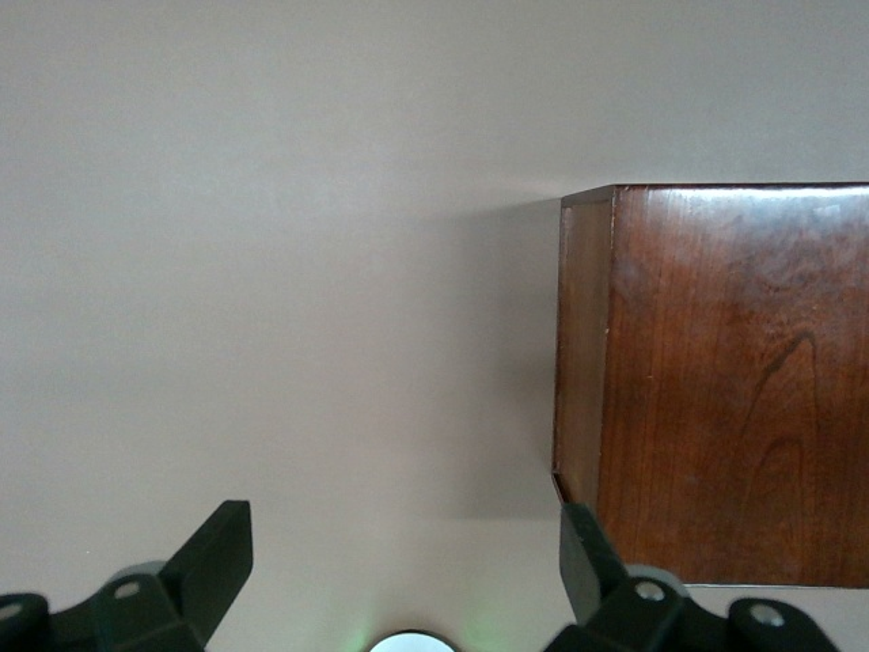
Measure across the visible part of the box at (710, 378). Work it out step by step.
Real size ≈ 33.6 cm
Opposite edges: (710, 186), (710, 582)
Size in the image = 582 - 186 = 396 px
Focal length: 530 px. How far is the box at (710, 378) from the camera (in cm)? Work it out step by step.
Depth = focal length · real size / size in the image = 530 · 33.6 / 396 = 45.0 cm
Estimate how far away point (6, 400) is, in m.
0.677
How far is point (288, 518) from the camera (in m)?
0.695
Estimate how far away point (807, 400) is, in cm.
42.3
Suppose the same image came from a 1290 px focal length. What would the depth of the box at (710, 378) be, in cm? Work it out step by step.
Depth = focal length · real size / size in the image = 1290 · 33.6 / 396 = 109.5 cm
